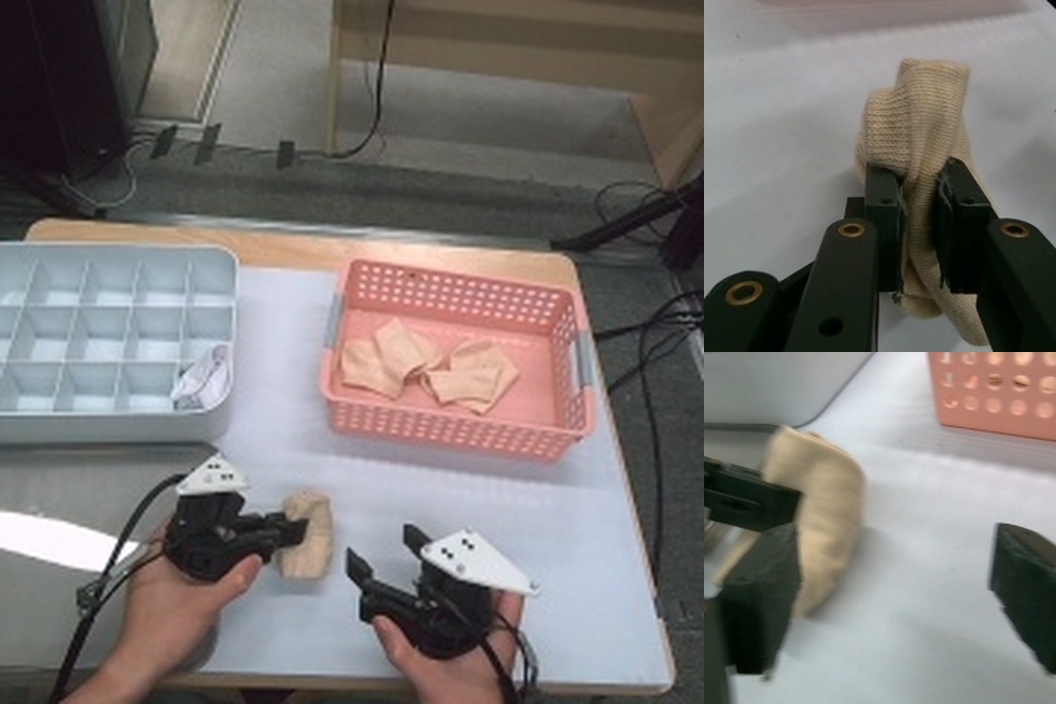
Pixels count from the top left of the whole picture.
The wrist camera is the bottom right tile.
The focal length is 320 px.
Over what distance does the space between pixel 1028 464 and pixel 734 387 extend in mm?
239

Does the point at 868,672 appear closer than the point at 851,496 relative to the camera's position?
Yes

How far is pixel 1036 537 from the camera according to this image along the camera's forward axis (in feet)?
0.292

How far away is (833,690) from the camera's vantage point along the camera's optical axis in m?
0.134

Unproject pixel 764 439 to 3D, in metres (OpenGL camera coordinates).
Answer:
(-0.102, 0.079, -0.280)

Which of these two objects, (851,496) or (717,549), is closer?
(851,496)

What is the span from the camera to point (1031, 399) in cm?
18.7

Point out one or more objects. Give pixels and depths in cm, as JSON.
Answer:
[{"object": "sock", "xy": [816, 521], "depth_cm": 15.5}]

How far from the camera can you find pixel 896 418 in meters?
0.261

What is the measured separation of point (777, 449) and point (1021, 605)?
12.6 cm

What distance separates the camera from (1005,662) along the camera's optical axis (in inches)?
5.00

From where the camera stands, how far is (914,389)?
11.28 inches

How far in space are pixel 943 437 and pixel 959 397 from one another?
2.9 cm

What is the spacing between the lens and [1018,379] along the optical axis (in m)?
0.181

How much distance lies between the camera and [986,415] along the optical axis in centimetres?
21.1

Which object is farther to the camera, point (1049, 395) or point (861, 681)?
point (1049, 395)

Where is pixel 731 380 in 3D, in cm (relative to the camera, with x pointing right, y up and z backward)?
(-12.4, 12.3, -26.0)

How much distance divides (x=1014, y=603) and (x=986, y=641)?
0.177ft
